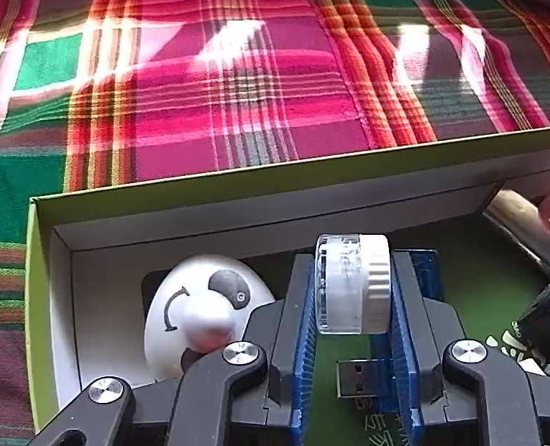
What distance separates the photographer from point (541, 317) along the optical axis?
0.13 meters

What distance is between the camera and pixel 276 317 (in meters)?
0.10

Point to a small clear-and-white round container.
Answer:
[352, 281]

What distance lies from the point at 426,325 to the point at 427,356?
10 millimetres

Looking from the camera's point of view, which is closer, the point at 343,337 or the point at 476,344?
the point at 476,344

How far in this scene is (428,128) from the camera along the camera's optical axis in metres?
0.19

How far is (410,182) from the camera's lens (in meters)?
0.15

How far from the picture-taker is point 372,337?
5.25 inches

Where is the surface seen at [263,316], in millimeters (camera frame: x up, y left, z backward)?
(-21, 3, -98)

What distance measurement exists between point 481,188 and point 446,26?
0.12 m

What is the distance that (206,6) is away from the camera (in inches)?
8.50

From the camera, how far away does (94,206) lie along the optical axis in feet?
0.42

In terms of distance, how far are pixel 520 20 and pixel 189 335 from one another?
0.912 feet

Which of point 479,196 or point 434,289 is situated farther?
point 479,196

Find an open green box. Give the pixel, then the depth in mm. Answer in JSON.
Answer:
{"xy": [276, 179], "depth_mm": 135}

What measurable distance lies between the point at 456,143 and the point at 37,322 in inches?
5.61

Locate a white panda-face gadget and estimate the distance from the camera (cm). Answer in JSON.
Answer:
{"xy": [198, 311], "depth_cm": 11.8}

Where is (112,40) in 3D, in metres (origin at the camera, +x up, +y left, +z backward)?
(0.087, 0.084, -0.198)

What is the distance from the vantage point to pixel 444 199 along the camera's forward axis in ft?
0.54

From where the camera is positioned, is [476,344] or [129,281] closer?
[476,344]
